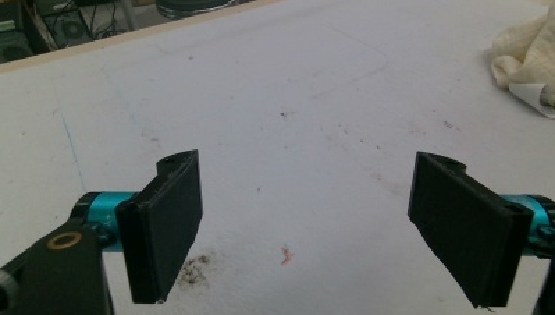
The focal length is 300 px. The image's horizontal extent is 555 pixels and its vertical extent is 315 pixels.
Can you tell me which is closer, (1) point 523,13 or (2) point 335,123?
(2) point 335,123

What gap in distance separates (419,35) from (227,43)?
25.2 centimetres

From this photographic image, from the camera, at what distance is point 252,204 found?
0.21m

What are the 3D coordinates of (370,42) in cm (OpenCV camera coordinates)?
(11.9, -14.6, 38.2)

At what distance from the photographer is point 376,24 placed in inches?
16.56

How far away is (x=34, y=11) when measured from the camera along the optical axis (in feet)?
4.63

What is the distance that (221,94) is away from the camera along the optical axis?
30.6 cm

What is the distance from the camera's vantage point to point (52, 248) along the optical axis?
0.06 metres

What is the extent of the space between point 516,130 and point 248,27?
0.34 meters

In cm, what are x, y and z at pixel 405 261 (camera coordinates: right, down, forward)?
(7.6, 6.2, 18.0)

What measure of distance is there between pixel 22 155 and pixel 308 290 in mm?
252

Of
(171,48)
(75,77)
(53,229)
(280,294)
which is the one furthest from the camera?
(171,48)

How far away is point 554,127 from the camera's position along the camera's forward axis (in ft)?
0.86

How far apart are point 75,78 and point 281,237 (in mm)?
300

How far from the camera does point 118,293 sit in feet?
0.55

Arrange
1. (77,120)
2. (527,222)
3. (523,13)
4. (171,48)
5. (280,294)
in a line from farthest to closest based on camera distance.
(523,13), (171,48), (77,120), (280,294), (527,222)

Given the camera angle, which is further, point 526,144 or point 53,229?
point 526,144

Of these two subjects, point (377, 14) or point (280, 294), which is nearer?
point (280, 294)

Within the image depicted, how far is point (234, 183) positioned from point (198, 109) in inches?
3.98

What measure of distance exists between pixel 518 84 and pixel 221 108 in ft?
0.95

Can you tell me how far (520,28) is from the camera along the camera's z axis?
320mm

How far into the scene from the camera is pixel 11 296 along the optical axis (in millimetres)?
58

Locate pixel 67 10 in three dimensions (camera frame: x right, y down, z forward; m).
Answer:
(-0.924, -0.646, 1.309)
